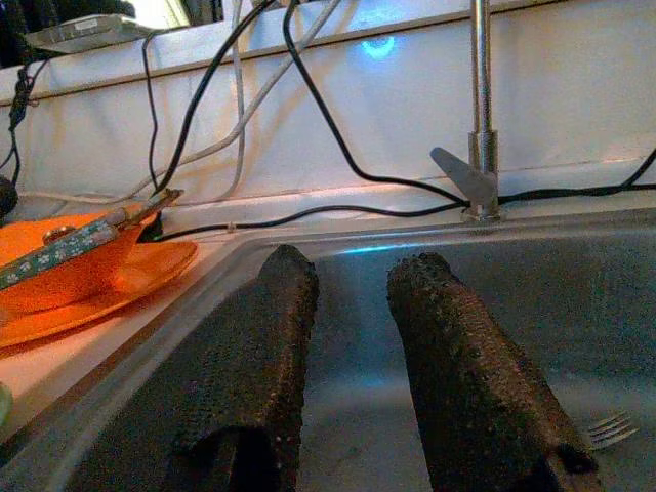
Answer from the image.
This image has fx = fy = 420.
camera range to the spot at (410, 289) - 9cm.
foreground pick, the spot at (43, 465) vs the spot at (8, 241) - The spot at (43, 465).
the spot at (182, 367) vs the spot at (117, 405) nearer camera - The spot at (117, 405).
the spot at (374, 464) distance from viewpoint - 37cm.
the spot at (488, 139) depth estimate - 39cm.
